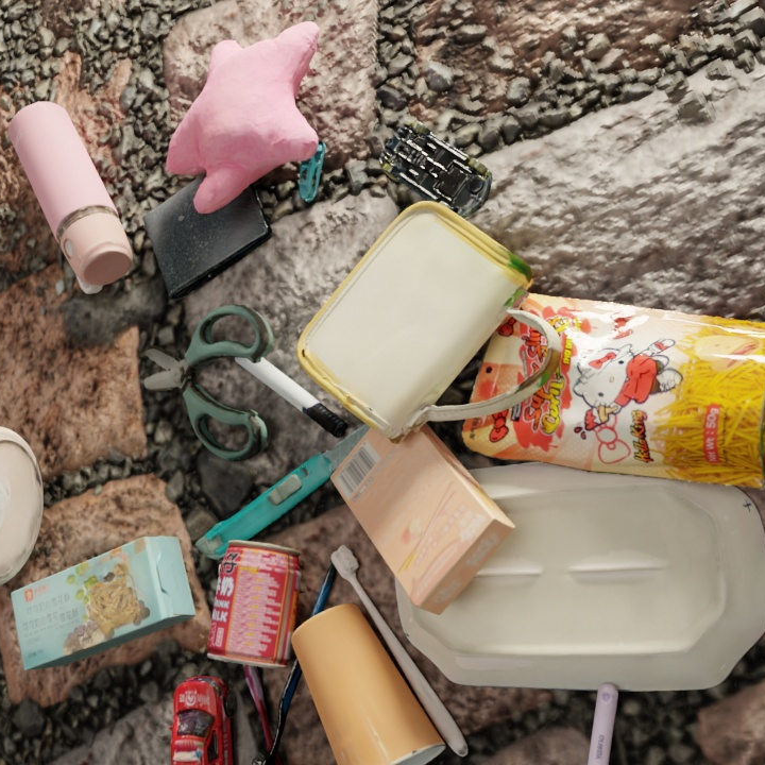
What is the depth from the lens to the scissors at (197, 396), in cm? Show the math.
Opposite edges: (231, 304), (230, 460)
Physical size parallel to the image plane ≈ 13.9 cm
Size in pixels = sqrt((231 - 230)^2 + (460 - 304)^2) = 156 px
Focal length ≈ 970 px
Depth = focal length * physical size / size in pixels = 970 * 13.9 / 156 = 86.4 cm
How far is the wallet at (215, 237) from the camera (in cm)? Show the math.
Opposite edges: (156, 261), (255, 193)
Physical size parallel to the image plane ≈ 11.1 cm
Size in pixels = sqrt((255 - 156)^2 + (261 - 193)^2) = 120 px
Depth = focal length * physical size / size in pixels = 970 * 11.1 / 120 = 89.7 cm
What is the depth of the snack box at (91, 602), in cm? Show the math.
Opposite edges: (16, 633), (185, 571)
Physical size parallel to the image plane ≈ 16.3 cm
Size in pixels = sqrt((185 - 16)^2 + (633 - 571)^2) = 180 px
Depth = focal length * physical size / size in pixels = 970 * 16.3 / 180 = 87.8 cm
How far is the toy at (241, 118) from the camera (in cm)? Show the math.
Opposite edges: (221, 40), (220, 207)
Physical size parallel to the image plane ≈ 14.8 cm
Size in pixels = sqrt((221 - 220)^2 + (207 - 40)^2) = 167 px
Depth = focal length * physical size / size in pixels = 970 * 14.8 / 167 = 86.0 cm
